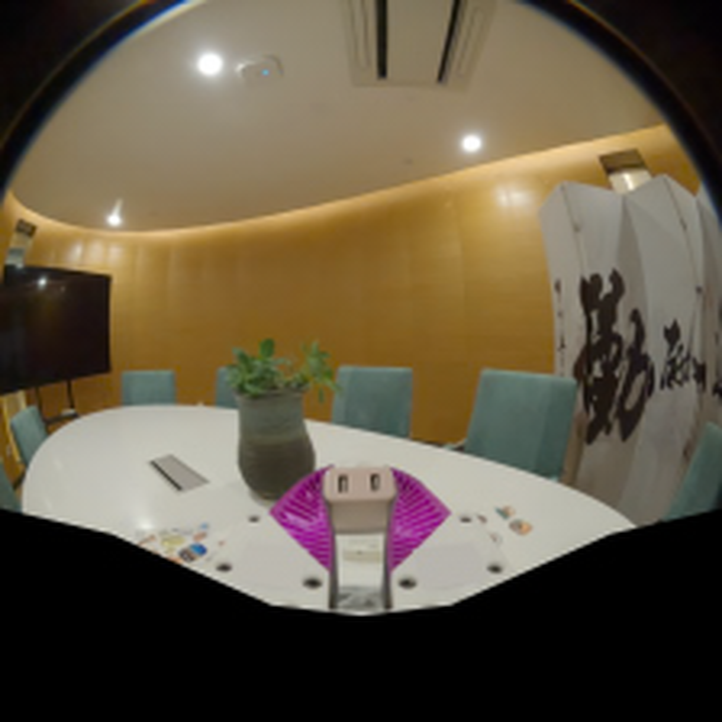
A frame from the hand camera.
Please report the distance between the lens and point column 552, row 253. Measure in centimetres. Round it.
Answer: 111
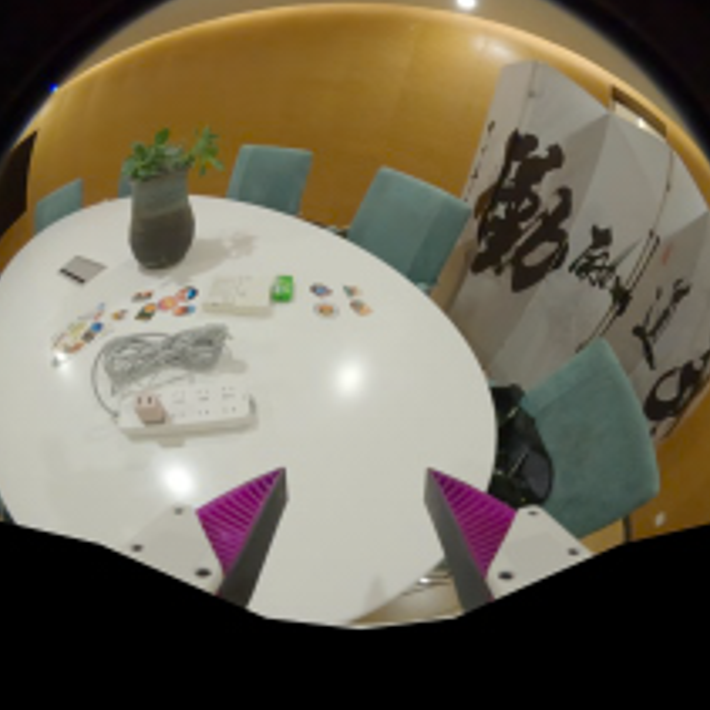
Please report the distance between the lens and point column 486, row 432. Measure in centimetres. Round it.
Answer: 52
